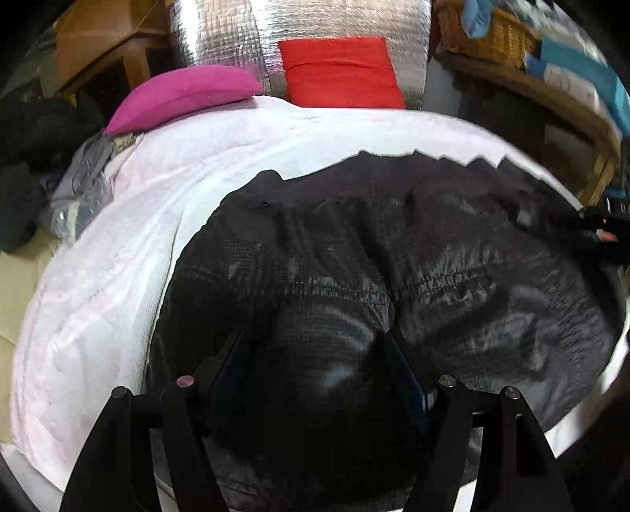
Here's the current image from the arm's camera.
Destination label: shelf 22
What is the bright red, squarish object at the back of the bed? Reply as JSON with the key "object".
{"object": "cushion"}

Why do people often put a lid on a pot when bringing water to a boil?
A lid keeps heat and steam in, so the water boils sooner.

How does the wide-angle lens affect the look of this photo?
The view looks curved and bulging, with dark corners around the edges.

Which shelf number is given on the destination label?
Shelf 22

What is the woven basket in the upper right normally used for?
Holding or storing things

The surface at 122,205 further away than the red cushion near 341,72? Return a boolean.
False

